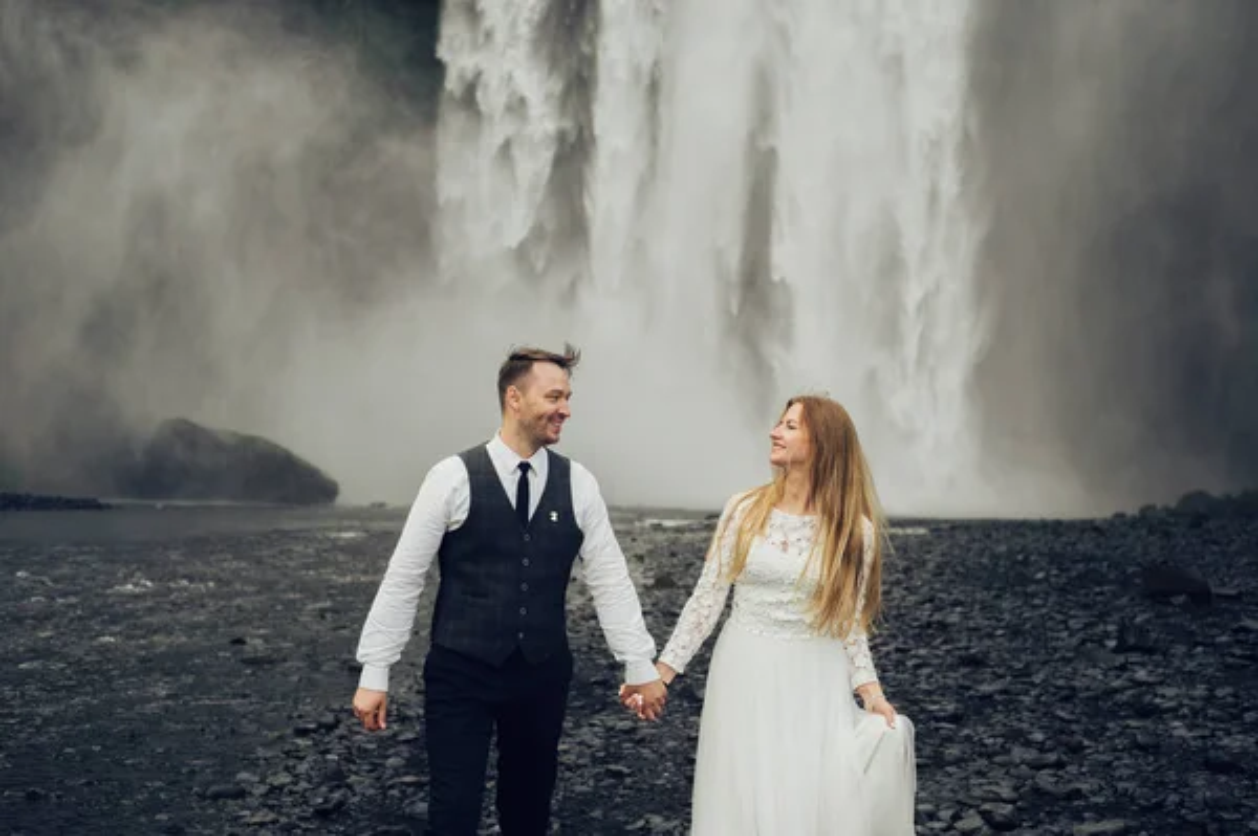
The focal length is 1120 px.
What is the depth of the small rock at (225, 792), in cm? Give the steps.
Edges: (205, 792), (246, 791)
Real size ~ 37.7 cm
Size in pixels = sqrt((246 - 205)**2 + (792 - 791)**2) = 41 px
Depth = focal length * real size / size in pixels = 1120 * 37.7 / 41 = 1029.9 cm
